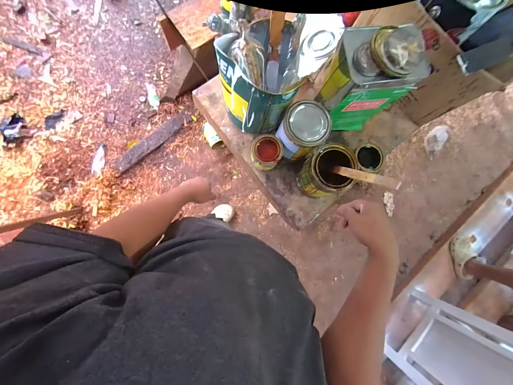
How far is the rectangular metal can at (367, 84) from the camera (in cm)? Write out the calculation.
Endpoints: (324, 74), (430, 74)
Physical size ≈ 23.4 cm
Apparent size = 430 − 324 = 106 px
Focal length ≈ 230 px
Depth = focal length × physical size ÷ apparent size = 230 × 23.4 ÷ 106 = 50.8 cm
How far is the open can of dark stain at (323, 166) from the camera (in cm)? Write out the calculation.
Endpoints: (296, 180), (356, 181)
Physical size ≈ 14.3 cm
Apparent size = √((356 − 296)² + (181 − 180)²) = 60 px
Depth = focal length × physical size ÷ apparent size = 230 × 14.3 ÷ 60 = 54.8 cm
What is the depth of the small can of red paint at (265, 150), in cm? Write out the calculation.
Endpoints: (266, 134), (266, 170)
Physical size ≈ 9.0 cm
Apparent size = 170 − 134 = 36 px
Depth = focal length × physical size ÷ apparent size = 230 × 9.0 ÷ 36 = 57.5 cm
